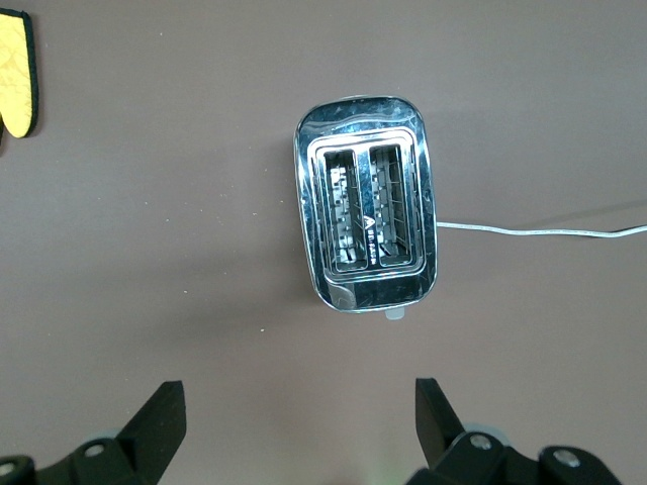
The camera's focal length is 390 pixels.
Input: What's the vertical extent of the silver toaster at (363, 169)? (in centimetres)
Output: 18.3 centimeters
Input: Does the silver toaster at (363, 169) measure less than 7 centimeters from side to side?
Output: No
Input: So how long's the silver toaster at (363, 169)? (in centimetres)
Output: 24.5 centimeters
